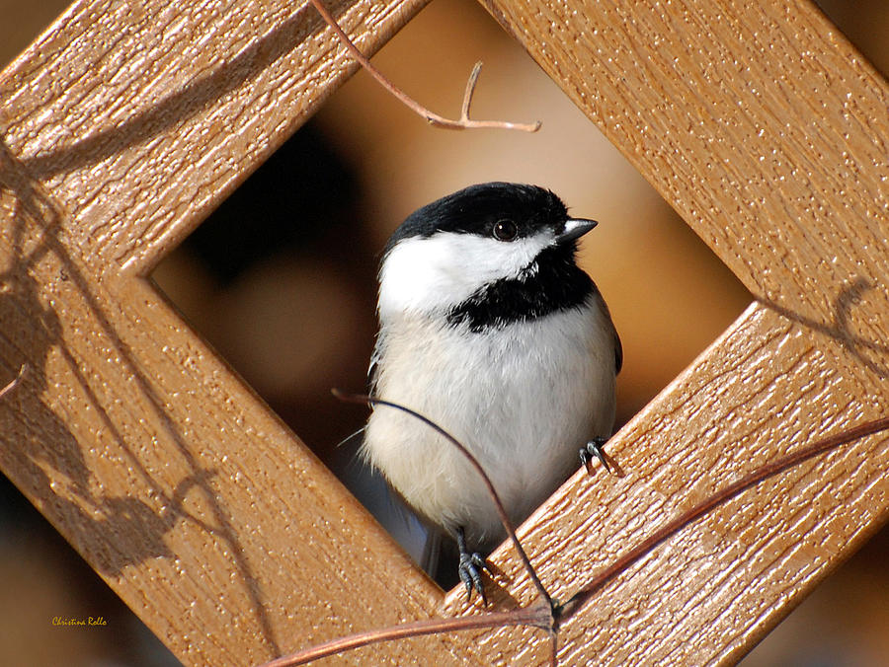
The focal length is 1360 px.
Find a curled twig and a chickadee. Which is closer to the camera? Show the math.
Curled twig: pixel (475, 466), depth ≈ 20.4 cm
Chickadee: pixel (490, 360), depth ≈ 26.9 cm
Comparison: 20.4 < 26.9
Closer: curled twig
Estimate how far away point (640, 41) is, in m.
0.229
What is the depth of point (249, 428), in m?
0.238
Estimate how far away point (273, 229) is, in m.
0.345
